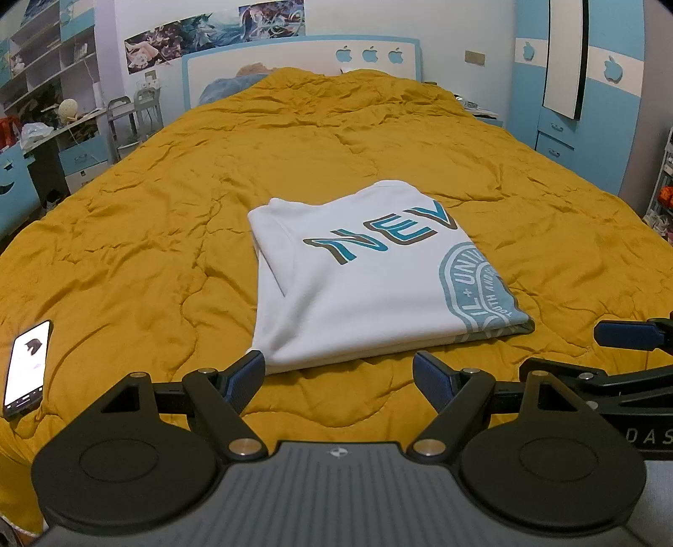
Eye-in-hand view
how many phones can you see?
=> There is one phone.
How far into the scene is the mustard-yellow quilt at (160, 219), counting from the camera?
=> about 18.8 in
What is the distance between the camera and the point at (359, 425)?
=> about 7.5 in
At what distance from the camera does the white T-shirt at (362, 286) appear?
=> about 10.6 in
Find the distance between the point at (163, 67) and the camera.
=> about 58.4 in
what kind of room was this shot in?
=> It was shot in a bedroom.
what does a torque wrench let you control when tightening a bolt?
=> The torque applied
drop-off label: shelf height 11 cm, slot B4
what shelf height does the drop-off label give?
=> The shelf height is 11 cm.
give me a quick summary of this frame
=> A folded white garment with teal and brown lettering lies on a mustard-yellow quilt, with a phone to the left and black gripper parts in the foreground.
